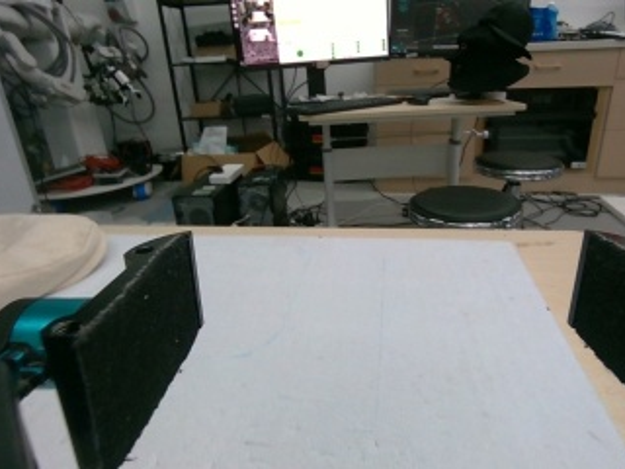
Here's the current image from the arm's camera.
Operator: For my depth test, please say which of the spot at column 385, row 28 and the spot at column 209, row 151 is the farther object. Format: JSON
Robot: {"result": "spot at column 209, row 151"}
Operator: For my depth test, please say which of the spot at column 209, row 436 and the spot at column 370, row 190 is the farther object. Format: JSON
Robot: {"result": "spot at column 370, row 190"}
Operator: For my depth test, please say which of the spot at column 438, row 110 and the spot at column 399, row 159 is the farther object. Format: JSON
Robot: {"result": "spot at column 399, row 159"}
Operator: what is distance between the spot at column 370, row 190 and the spot at column 209, row 151
Give it in cm. Format: JSON
Robot: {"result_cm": 109}
Operator: How much distance separates the camera from the spot at column 176, row 397, in cm? Format: JSON
Robot: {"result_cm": 25}
